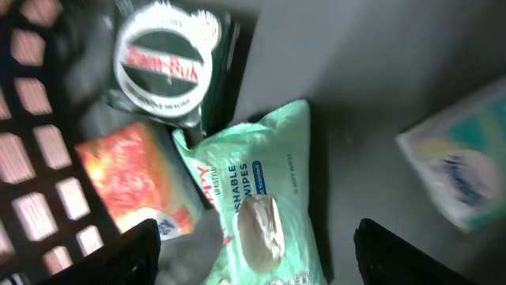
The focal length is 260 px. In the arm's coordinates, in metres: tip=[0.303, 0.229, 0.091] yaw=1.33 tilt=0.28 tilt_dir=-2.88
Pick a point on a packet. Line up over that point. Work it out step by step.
Packet: at (247, 165)
Going straight down, the gripper lands at: (263, 191)
Error right in the image: about -0.009 m
Error up in the image: about 0.014 m
Image right, in the arm's axes = (cos(yaw), sin(yaw)) = (cos(1.33), sin(1.33)) = (0.238, 0.971)
Image up, in the arm's axes = (-sin(yaw), cos(yaw)) = (-0.971, 0.238)
Move = error right * image right + error up * image up = -0.009 * (0.238, 0.971) + 0.014 * (-0.971, 0.238) = (-0.016, -0.005) m
Goal = tip + move = (0.303, 0.229) + (-0.016, -0.005) = (0.287, 0.224) m
Length of the move = sqrt((-0.016)^2 + (-0.005)^2) = 0.017 m
Lined up before the move (within 0.02 m)? 0.017 < 0.02, so yes
